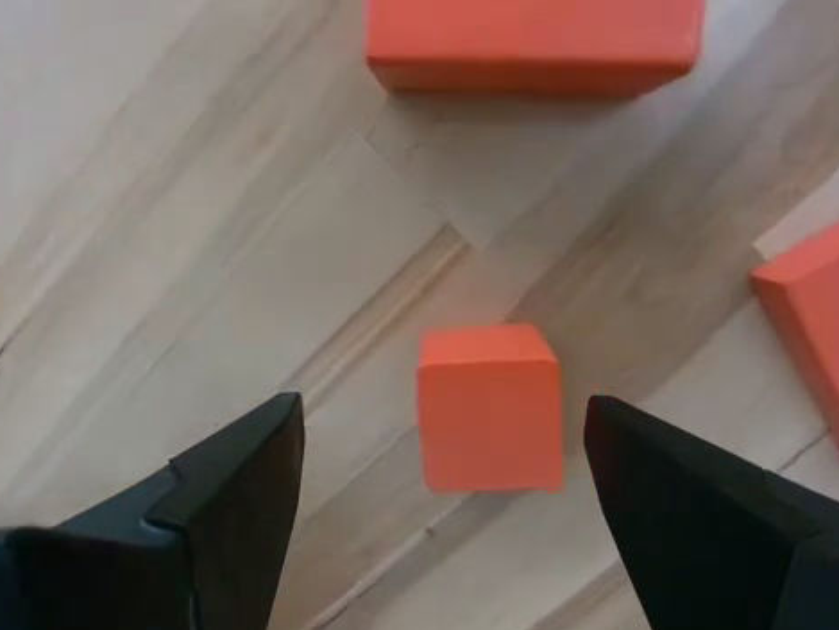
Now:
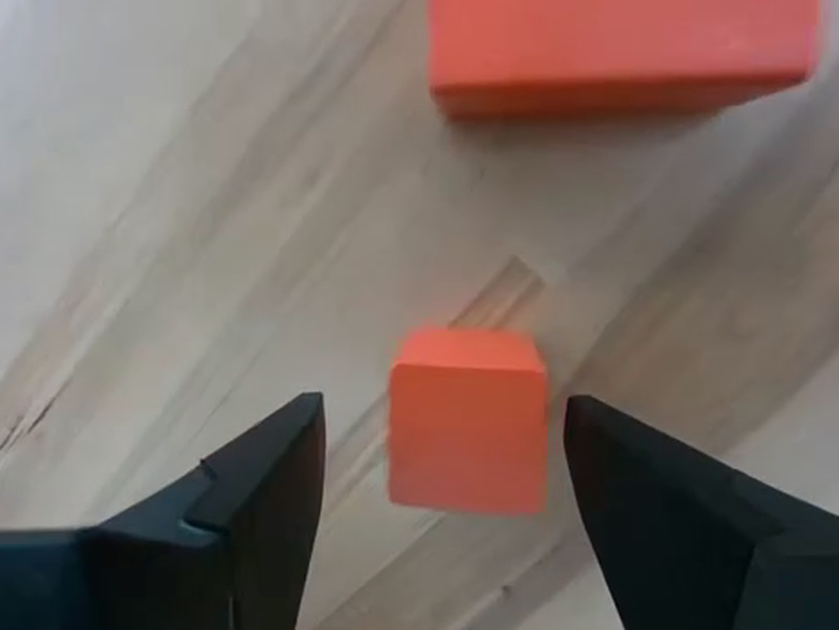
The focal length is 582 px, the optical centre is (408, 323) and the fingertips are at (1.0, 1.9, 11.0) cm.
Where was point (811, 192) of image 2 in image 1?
[708, 178]
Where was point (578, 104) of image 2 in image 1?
[505, 85]
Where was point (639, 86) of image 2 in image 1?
[552, 69]
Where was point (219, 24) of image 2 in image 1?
out of view
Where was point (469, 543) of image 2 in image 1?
[399, 485]
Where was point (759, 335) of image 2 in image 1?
[661, 304]
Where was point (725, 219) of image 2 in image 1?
[635, 198]
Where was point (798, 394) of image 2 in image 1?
[694, 358]
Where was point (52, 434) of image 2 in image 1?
[8, 371]
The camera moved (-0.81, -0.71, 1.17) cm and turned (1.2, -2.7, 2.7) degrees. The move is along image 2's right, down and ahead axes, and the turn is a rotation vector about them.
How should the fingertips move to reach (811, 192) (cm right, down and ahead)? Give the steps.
In image 1: (708, 178)
Lens distortion: small
With the camera's turn undone = (708, 178) rotated by (-1.2, 2.7, -2.7) degrees = (735, 172)
Disparity in x = 735 - 811 = -76 px
Pixels from centre = 735 - 408 = 327 px
Depth = (focal length * move right - pixels from centre * move ahead) / disparity = (582 * (-0.81) - 327 * 1.17) / (-76) = (-471.42 - 382.59) / (-76) = -854.01 / (-76) = 11.2 cm
Right of the camera ~ 7.9 cm
Down from the camera ~ -2.6 cm
Offset = (right, down, depth) - fingertips = (7.9, -2.6, 11.2) - (1.0, 1.9, 11.0) = (6.9, -4.5, 0.2) cm
Between the fingers? no
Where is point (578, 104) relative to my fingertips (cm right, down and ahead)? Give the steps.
In image 1: (505, 85)
Lens distortion: small
With the camera's turn undone = (505, 85) rotated by (-1.2, 2.7, -2.7) degrees = (521, 92)
Disparity in x = 521 - 578 = -57 px
Pixels from centre = 521 - 408 = 113 px
Depth = (focal length * move right - pixels from centre * move ahead) / disparity = (582 * (-0.81) - 113 * 1.17) / (-57) = (-471.42 - 132.21) / (-57) = -603.63 / (-57) = 10.6 cm
Right of the camera = (x - centre x) * depth / focal length = (578 - 408) * 10.6 / 582 = 3.1 cm
Down from the camera = (y - centre y) * depth / focal length = (104 - 323) * 10.6 / 582 = -4.0 cm
Offset = (right, down, depth) - fingertips = (3.1, -4.0, 10.6) - (1.0, 1.9, 11.0) = (2.1, -5.9, -0.4) cm
Between the fingers? no
